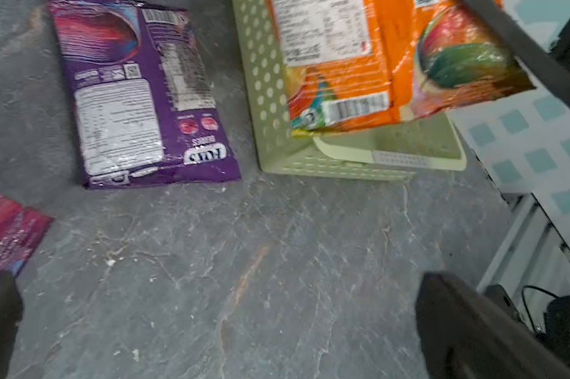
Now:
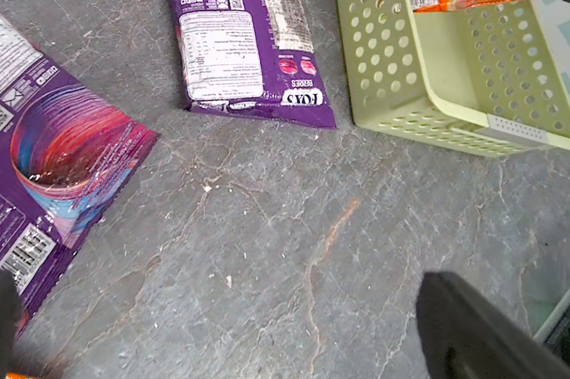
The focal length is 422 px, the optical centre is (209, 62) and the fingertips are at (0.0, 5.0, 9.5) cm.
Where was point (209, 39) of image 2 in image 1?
[105, 111]
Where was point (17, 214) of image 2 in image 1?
out of view
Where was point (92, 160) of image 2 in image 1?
out of view
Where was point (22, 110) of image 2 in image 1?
out of view
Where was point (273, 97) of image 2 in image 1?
[174, 159]
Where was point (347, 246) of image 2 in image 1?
[258, 294]
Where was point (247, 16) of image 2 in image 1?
[144, 83]
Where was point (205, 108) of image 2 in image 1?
[103, 182]
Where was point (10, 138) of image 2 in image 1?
out of view
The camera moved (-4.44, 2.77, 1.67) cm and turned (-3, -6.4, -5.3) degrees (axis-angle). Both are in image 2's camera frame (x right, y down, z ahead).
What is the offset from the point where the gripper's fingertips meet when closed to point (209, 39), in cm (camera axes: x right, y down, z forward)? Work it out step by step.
Match in image 1: (105, 111)
Lens distortion: small
With the camera's turn undone = (105, 111) rotated by (3, 6.4, 5.3) degrees = (151, 81)
Shift in x = 151 − 209 = -58 px
Pixels from centre = 151 − 209 = -58 px
Depth = (focal length × move right − pixels from centre × move ahead) ÷ shift = (422 × (-4.44) − (-58) × 1.67) ÷ (-58) = (-1873.68 − (-96.86)) ÷ (-58) = -1776.82 ÷ (-58) = 30.6 cm
Right of the camera = (x − centre x) × depth ÷ focal length = (209 − 209) × 30.6 ÷ 422 = 0.0 cm
Down from the camera = (y − centre y) × depth ÷ focal length = (39 − 62) × 30.6 ÷ 422 = -1.7 cm
From the fingertips = (right, down, depth) − fingertips = (0.0, -1.7, 30.6) − (0.0, 5.0, 9.5) = (0.0, -6.7, 21.1) cm
Between the fingers? no
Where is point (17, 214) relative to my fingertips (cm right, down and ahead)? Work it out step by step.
Match in image 1: out of view, so can't triangulate
Estimated depth ≈ 20.7 cm
Right of the camera ≈ -9.4 cm
Down from the camera ≈ 7.0 cm
From the fingertips = (right, down, depth) − fingertips = (-9.4, 7.0, 20.7) − (0.0, 5.0, 9.5) = (-9.4, 2.0, 11.2) cm
Between the fingers? no
